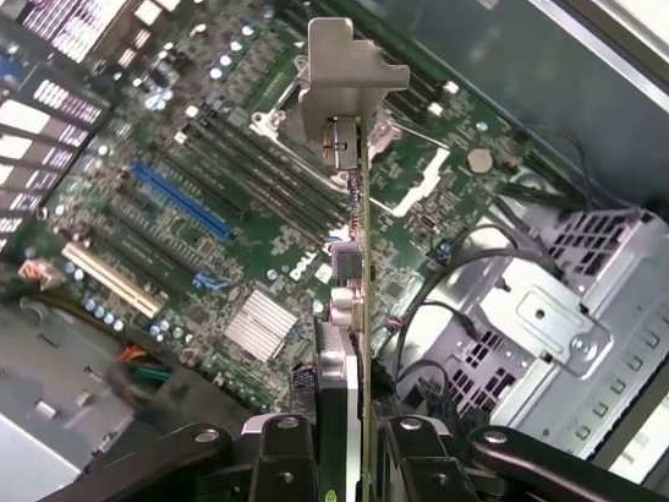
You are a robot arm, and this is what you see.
[request] Checking: how far is the spot at pixel 33,7 from my camera right now (inches)?
[reply] 9.7 in.
[request] Depth reading at the spot at pixel 664,38 (inches)?
[reply] 16.4 in.
[request] depth of the spot at pixel 587,12
Answer in inches.
[reply] 9.3 in.
[request] The spot at pixel 42,99 and the spot at pixel 587,12: distance (inches)?
[reply] 12.1 in.
[request] The spot at pixel 469,414 is how far from the camera (inches)?
[reply] 12.9 in.
[request] From where this photo was taken, how far away is the spot at pixel 42,99 (inches)?
[reply] 11.2 in.
[request] What is the depth value of the spot at pixel 28,277 (inches)?
[reply] 13.6 in.
[request] Report the depth value at the spot at pixel 525,96. Answer in inches.
[reply] 13.4 in.
